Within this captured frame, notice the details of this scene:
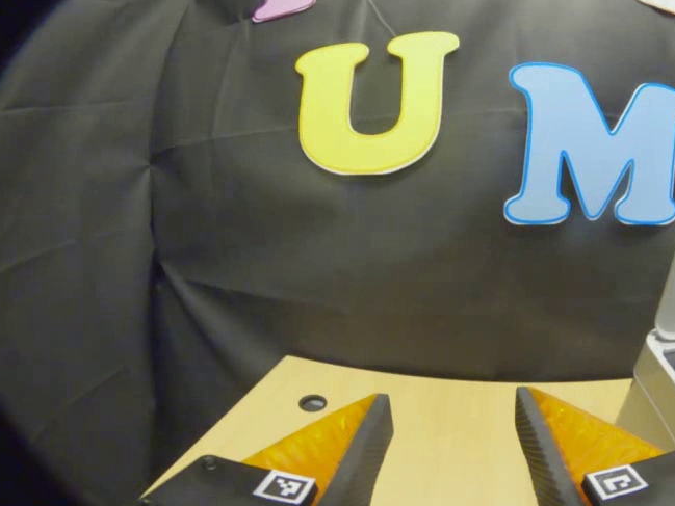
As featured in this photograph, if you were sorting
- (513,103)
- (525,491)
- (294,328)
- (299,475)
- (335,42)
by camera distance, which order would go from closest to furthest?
(299,475)
(525,491)
(513,103)
(335,42)
(294,328)

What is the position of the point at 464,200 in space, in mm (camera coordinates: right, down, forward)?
(209, -102, 520)

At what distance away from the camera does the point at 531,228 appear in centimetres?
47.9

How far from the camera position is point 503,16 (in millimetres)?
431

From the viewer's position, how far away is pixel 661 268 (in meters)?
0.379

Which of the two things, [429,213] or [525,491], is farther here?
[429,213]

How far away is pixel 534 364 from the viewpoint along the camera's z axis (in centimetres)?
52.8

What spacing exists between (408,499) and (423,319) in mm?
374

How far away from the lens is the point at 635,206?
0.384m

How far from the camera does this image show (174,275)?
0.836 meters

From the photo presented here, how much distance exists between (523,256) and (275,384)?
0.587 meters

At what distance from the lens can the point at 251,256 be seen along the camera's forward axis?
28.26 inches

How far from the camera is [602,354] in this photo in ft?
1.508

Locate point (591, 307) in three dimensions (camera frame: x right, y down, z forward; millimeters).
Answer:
(438, 116, 455)

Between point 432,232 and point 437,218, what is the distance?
0.093 feet

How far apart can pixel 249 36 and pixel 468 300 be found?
86.1cm

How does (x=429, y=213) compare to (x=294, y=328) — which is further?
(x=294, y=328)

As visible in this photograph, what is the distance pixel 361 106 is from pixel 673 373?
64.6cm

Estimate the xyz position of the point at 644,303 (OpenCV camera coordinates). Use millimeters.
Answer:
(541, 114, 405)

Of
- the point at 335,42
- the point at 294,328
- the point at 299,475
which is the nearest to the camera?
the point at 299,475

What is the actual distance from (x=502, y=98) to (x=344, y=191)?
1.123 feet

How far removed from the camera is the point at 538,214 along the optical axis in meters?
0.464
